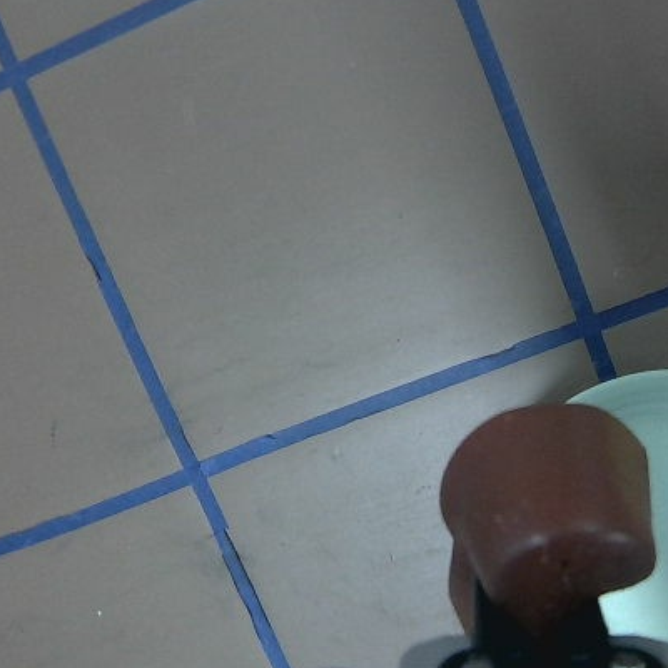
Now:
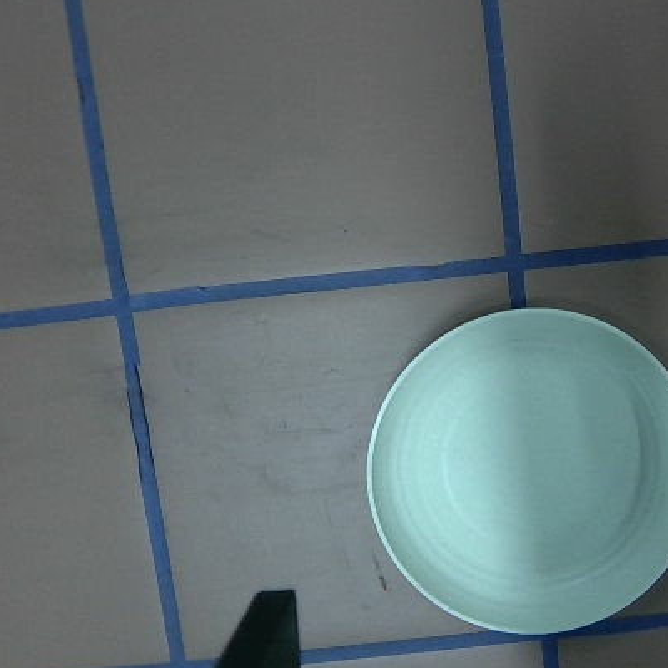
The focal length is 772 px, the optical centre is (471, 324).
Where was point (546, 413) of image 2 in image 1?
out of view
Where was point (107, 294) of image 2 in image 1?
[177, 466]
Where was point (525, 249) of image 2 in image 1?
[596, 308]
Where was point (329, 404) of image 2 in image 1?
[431, 524]
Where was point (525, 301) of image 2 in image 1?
[612, 365]
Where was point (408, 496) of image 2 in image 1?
hidden
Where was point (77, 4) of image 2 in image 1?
[65, 181]
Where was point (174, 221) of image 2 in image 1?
[221, 375]
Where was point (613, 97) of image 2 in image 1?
[652, 113]
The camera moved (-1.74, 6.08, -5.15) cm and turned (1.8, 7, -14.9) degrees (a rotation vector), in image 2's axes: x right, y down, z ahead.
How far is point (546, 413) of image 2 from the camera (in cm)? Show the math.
Match in image 1: out of view, so can't triangulate
Depth by eye ≈ 48.2 cm
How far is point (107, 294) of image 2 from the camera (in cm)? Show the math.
Match in image 1: (177, 466)
Lens distortion: small
With the camera's turn undone = (177, 466) rotated by (-1.8, -7, 14.9) degrees = (30, 402)
Parallax in y = 402 - 294 = 108 px
Pixels from centre = 402 - 324 = 78 px
Depth = (focal length × move down - pixels from centre × move ahead) / parallax = (772 × 6.08 - 78 × (-5.15)) / 108 = (4693.76 - (-401.7)) / 108 = 5095.46 / 108 = 47.2 cm
